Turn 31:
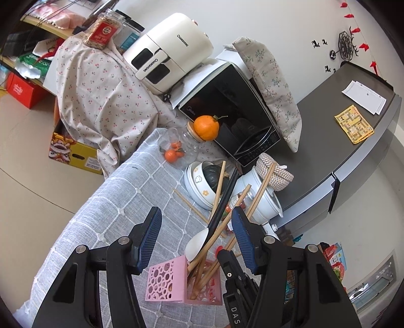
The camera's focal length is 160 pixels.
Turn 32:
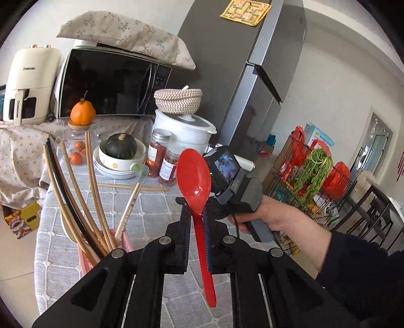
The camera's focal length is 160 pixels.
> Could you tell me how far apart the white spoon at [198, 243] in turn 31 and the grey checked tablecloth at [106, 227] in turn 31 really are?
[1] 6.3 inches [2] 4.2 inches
[1]
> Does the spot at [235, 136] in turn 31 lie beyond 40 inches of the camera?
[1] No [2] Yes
[1]
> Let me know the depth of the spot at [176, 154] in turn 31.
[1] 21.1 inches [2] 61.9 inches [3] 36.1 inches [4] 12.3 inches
[1]
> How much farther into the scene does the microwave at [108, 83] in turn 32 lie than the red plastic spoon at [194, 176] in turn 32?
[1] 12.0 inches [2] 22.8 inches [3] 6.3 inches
[1]
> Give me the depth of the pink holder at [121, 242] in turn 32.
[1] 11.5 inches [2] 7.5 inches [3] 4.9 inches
[2]
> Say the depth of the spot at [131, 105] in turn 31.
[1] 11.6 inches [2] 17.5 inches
[2]
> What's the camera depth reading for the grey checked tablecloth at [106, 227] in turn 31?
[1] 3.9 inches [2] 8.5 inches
[2]
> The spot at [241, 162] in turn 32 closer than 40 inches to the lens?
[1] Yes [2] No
[1]
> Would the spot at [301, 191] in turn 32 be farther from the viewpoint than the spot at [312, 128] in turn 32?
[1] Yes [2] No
[2]
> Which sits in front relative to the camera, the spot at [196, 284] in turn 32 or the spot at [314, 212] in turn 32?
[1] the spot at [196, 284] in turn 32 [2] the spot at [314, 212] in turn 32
[1]
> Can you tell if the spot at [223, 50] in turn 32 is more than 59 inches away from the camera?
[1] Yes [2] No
[2]
